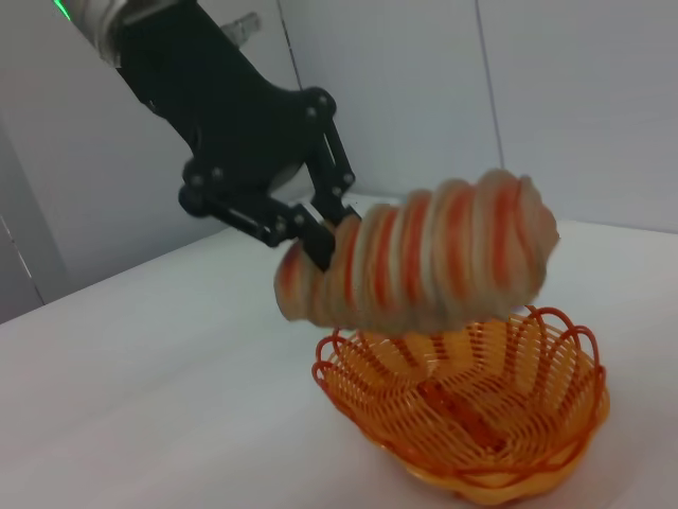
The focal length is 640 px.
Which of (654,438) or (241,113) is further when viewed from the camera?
(654,438)

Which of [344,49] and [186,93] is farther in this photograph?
[344,49]

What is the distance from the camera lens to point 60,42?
2.731 ft

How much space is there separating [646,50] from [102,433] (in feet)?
1.667

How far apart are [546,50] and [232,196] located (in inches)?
15.76

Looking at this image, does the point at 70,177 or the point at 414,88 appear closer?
the point at 414,88

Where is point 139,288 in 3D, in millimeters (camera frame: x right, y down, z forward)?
(-258, 42, 804)

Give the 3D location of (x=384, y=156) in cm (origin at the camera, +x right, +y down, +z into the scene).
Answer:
(5.1, -13.5, 87.0)

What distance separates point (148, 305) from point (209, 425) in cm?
31.3

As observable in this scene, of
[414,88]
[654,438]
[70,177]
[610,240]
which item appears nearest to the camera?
[654,438]

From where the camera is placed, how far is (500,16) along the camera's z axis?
0.606m

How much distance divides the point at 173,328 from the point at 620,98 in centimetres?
46.4

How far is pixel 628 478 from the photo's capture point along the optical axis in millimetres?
311

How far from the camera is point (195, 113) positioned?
286mm

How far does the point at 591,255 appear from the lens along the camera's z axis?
550 mm

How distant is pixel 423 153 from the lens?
0.793m

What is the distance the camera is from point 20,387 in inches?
24.06

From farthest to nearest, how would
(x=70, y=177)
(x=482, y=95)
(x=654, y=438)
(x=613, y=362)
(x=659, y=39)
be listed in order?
1. (x=70, y=177)
2. (x=482, y=95)
3. (x=659, y=39)
4. (x=613, y=362)
5. (x=654, y=438)

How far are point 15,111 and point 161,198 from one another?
0.214 meters

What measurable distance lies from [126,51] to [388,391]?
244 mm

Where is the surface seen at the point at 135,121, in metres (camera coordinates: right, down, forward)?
(-0.293, -0.186, 0.897)

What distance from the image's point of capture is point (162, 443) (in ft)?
1.484

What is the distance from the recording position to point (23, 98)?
827 mm
